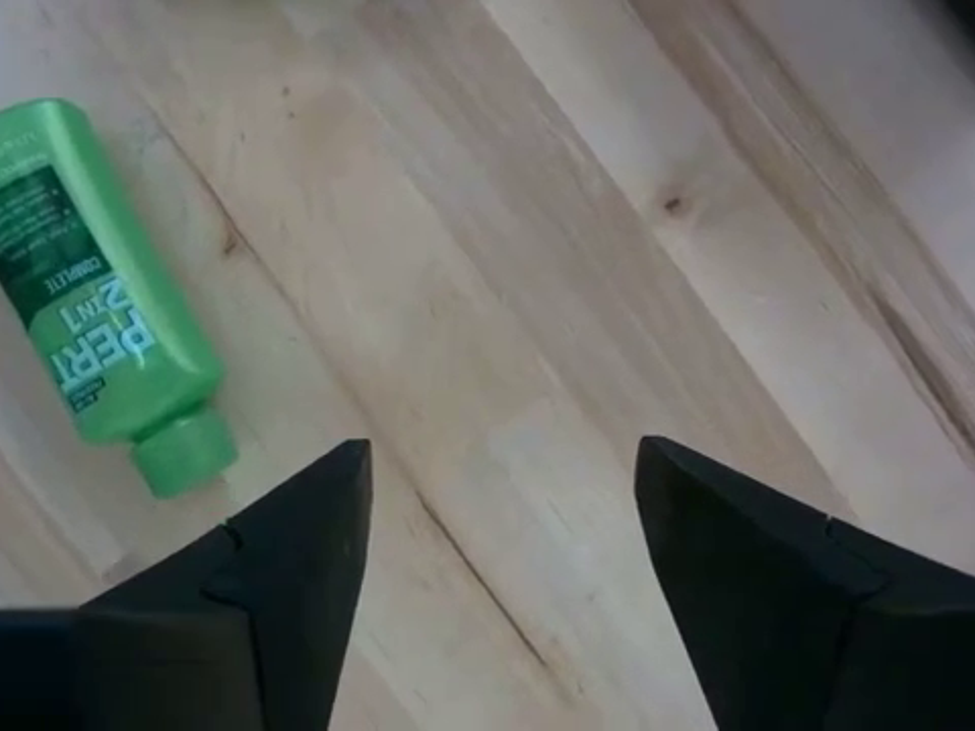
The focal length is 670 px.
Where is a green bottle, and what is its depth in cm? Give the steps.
Location: (23, 175)
Edges: (30, 336), (159, 261)
Size in the image = √((159 - 30)² + (336 - 261)²) = 149 px
True size ≈ 3.3 cm
Distance = focal length · true size / size in the image = 670 · 3.3 / 149 = 14.8 cm
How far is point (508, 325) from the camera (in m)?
0.180
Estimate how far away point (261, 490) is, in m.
0.181
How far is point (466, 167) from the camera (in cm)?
17.8
